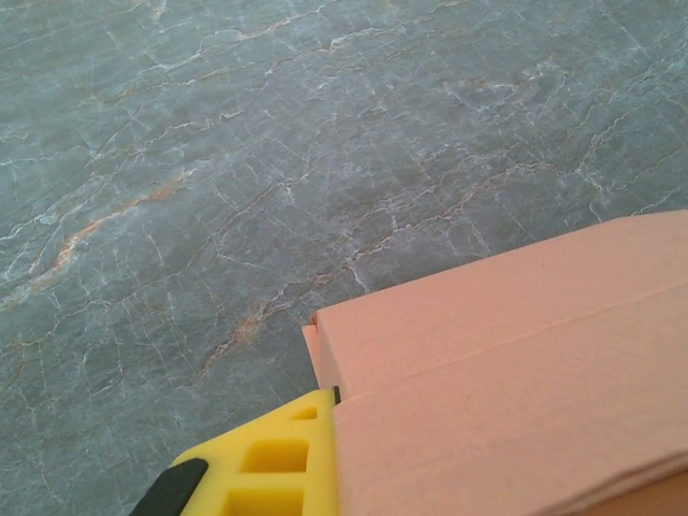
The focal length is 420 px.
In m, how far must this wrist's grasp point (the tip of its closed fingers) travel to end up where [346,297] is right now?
0.124

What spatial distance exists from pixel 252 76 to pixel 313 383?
0.206m

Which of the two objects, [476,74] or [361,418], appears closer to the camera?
[361,418]

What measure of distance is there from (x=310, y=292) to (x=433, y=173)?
10.2cm

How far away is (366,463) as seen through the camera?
2.45 inches

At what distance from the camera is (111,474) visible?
18.5 cm

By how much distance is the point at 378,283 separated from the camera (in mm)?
220

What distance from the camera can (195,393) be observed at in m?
0.199

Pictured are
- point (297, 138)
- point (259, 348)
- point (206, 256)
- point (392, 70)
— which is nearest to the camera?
point (259, 348)

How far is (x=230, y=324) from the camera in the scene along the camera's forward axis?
0.698 ft

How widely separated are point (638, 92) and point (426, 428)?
0.299 meters

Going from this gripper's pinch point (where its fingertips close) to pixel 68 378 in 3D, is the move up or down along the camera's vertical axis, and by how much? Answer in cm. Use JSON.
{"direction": "down", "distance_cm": 2.3}

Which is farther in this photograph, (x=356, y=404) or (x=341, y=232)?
(x=341, y=232)

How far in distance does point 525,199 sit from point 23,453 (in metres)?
0.281

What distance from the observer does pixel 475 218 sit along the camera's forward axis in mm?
234

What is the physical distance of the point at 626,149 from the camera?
0.251m

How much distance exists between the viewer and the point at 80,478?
185 millimetres

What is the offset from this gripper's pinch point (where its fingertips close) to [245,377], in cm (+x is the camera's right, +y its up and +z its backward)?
(-4.6, -2.2, -10.8)

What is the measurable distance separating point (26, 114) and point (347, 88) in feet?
0.696

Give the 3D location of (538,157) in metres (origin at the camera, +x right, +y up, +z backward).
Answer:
(0.119, 0.060, -0.251)

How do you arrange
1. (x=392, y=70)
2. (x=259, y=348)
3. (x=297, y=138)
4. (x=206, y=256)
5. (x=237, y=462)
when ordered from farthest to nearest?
1. (x=392, y=70)
2. (x=297, y=138)
3. (x=206, y=256)
4. (x=259, y=348)
5. (x=237, y=462)

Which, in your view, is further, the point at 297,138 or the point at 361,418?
the point at 297,138

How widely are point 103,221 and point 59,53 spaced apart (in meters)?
0.154

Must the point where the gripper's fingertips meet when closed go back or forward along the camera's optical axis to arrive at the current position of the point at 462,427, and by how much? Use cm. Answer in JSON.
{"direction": "back", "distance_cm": 2.8}

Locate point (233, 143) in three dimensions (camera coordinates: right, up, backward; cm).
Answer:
(-6.5, 7.1, -26.1)

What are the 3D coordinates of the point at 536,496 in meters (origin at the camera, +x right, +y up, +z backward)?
(0.025, -0.030, -0.053)

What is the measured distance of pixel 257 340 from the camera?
20.9 cm
